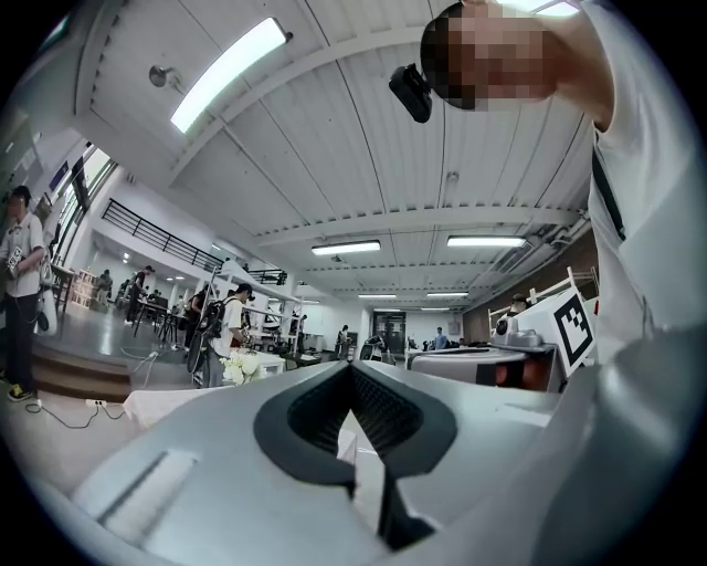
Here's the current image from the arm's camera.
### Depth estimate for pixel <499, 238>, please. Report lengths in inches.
approx. 72.4 inches

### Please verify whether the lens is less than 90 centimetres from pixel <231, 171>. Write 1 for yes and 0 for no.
0

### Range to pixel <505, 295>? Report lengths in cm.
approx. 400.7 centimetres

